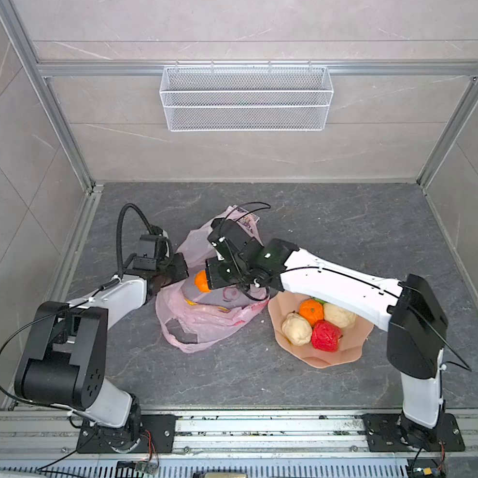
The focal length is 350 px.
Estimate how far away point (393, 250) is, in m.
1.058
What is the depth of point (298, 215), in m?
1.141
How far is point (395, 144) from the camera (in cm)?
115.7
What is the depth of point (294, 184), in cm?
123.7
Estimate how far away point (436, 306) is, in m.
0.501
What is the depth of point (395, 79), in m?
0.980
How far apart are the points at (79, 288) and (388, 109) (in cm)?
103.8
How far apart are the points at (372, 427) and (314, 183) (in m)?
0.742
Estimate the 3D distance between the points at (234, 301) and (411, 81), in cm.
78.4
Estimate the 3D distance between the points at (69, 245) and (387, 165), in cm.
109.8
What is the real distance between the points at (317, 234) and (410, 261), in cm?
27.8
